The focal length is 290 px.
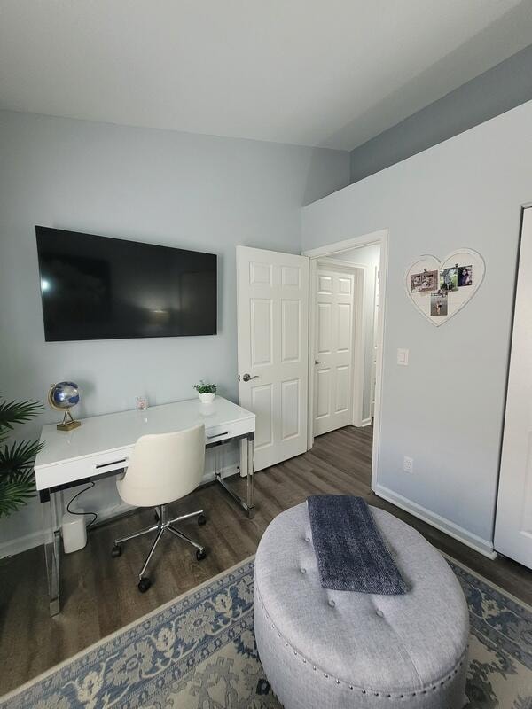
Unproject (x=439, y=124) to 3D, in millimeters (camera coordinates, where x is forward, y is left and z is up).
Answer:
(2443, -1443, 1915)

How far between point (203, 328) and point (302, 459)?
171cm

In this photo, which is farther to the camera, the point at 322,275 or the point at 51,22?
the point at 322,275

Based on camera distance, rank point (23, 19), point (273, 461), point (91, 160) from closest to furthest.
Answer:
point (23, 19), point (91, 160), point (273, 461)

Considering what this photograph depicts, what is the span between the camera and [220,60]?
1.59 metres

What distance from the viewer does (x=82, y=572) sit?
1704mm

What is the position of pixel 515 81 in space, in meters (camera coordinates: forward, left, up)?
(2.01, -1.71, 1.87)

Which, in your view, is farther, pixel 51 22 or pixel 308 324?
pixel 308 324

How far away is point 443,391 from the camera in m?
1.97

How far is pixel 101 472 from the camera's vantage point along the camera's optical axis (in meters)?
1.58

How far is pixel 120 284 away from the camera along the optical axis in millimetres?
2004

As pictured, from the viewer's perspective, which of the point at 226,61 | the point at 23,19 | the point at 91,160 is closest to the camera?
the point at 23,19

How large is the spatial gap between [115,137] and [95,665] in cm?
291

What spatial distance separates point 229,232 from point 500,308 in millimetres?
2043

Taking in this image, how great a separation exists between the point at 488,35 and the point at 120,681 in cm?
383

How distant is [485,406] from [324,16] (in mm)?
2240

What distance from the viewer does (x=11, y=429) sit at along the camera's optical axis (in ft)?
5.42

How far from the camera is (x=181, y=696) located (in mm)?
1147

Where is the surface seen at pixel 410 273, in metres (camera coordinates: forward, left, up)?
(2.09, -1.03, 0.58)

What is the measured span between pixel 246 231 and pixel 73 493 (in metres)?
2.45

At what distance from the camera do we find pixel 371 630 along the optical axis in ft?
3.03

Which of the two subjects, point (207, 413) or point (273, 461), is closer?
point (207, 413)

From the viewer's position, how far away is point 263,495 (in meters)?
2.43
